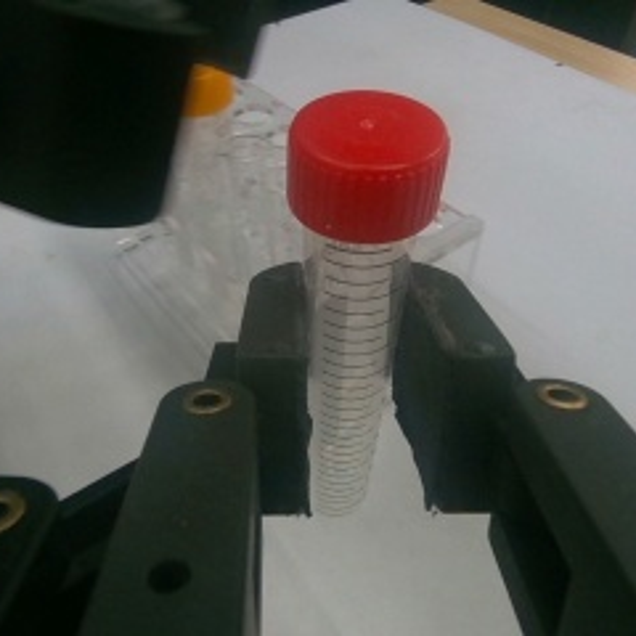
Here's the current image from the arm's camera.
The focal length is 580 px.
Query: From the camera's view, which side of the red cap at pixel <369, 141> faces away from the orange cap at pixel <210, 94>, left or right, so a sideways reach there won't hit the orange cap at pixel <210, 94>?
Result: right
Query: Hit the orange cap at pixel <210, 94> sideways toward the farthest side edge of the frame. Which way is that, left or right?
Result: right
